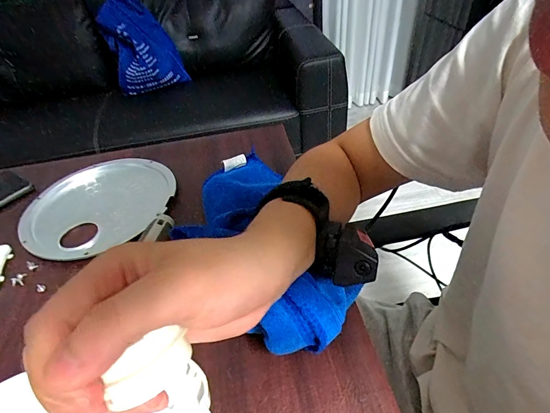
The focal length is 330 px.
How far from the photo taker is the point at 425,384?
1.244 ft

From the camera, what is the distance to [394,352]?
0.44 m

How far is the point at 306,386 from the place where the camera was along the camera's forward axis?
9.71 inches

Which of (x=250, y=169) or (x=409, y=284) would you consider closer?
(x=250, y=169)

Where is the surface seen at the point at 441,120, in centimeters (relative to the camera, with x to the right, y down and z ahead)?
(13.8, -7.1, 26.8)

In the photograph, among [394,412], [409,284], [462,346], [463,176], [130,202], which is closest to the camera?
[394,412]

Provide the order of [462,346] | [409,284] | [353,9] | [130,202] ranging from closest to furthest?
[462,346] < [130,202] < [409,284] < [353,9]

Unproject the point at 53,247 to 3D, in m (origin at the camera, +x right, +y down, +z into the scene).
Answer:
(-0.245, 0.046, 0.361)

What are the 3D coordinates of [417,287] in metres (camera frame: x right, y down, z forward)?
(0.515, 0.292, 1.174)

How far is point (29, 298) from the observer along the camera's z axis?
32.6cm

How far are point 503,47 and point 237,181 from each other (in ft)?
0.90

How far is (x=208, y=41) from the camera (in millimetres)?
1751

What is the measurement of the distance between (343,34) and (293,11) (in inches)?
12.87

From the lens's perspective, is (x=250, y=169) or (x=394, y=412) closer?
(x=394, y=412)

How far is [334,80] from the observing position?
1.32m

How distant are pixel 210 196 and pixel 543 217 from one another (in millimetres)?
301

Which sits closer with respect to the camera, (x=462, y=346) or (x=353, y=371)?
(x=353, y=371)

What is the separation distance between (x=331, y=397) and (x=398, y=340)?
250mm

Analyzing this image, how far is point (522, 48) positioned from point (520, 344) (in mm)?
196

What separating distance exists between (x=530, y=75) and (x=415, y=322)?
0.35 metres

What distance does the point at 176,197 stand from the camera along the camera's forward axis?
0.41 meters

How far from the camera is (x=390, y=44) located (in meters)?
2.02

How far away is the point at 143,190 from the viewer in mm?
430
